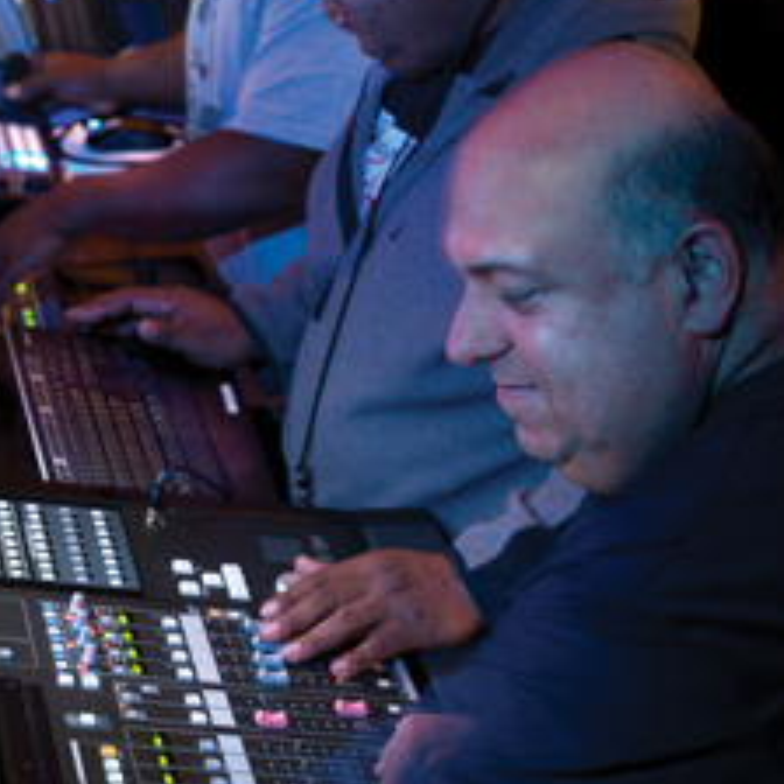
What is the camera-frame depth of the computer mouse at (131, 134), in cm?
368.2
